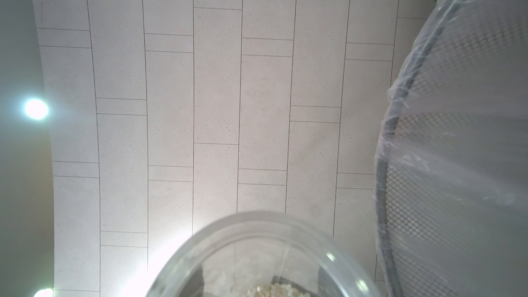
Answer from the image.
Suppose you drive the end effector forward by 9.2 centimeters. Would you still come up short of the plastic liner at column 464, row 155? No.
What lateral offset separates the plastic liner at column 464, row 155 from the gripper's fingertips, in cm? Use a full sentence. To line the gripper up with the plastic liner at column 464, row 155, it needs to move 15.0 centimeters right.
